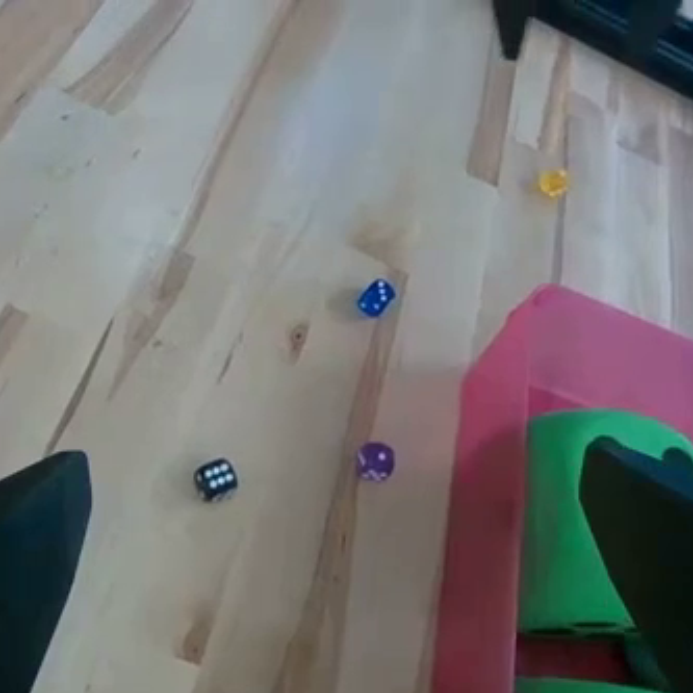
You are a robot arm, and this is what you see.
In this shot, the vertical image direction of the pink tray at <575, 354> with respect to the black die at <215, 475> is up.
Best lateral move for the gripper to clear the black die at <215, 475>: right.
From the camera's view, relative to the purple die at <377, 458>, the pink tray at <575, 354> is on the right.
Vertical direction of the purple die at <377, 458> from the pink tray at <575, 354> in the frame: down
